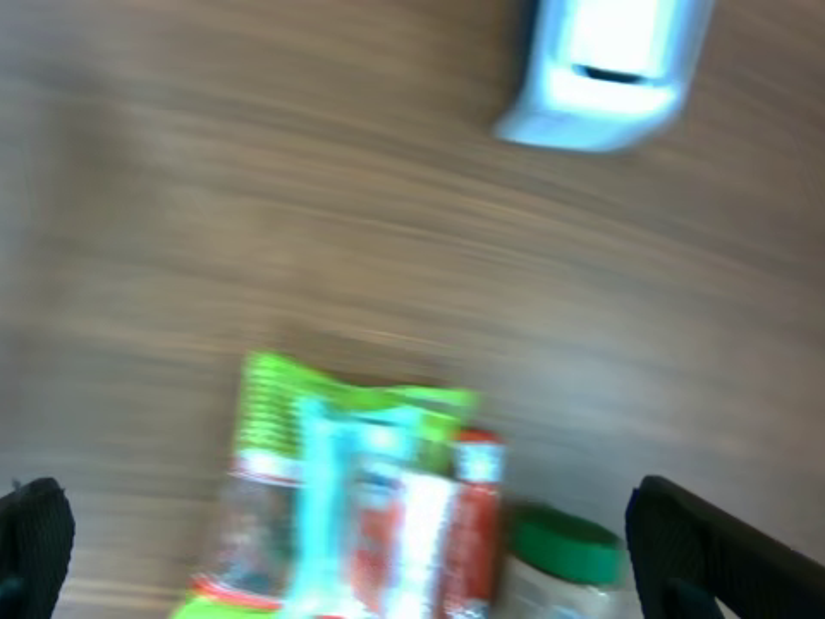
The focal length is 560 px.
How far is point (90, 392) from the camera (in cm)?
31.9
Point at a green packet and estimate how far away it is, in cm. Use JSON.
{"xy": [244, 575], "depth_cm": 31.7}
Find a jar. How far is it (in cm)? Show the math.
Pixel: (562, 568)
Edges: (508, 560), (618, 578)
Size in pixels = √((618 - 508)² + (578 - 560)²) = 111 px
Real size ≈ 6.6 cm
Distance from the camera = focal length × real size / size in pixels = 560 × 6.6 / 111 = 33.3 cm
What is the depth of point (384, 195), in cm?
36.2
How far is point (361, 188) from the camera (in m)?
0.358
